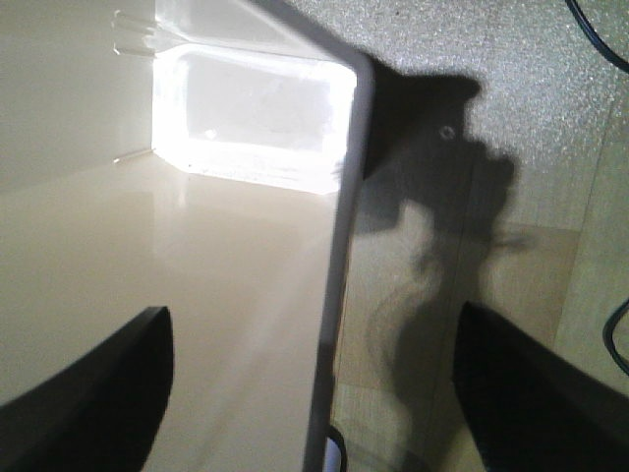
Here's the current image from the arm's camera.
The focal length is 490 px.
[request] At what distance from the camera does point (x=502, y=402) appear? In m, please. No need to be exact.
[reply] It's 0.10 m away.
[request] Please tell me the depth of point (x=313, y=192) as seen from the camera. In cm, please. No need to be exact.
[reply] Close to 61 cm.
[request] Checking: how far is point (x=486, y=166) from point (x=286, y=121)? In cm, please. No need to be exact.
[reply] Close to 24 cm.
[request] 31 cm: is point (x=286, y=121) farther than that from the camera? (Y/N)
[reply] Y
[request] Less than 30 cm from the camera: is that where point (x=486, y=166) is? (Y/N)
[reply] N
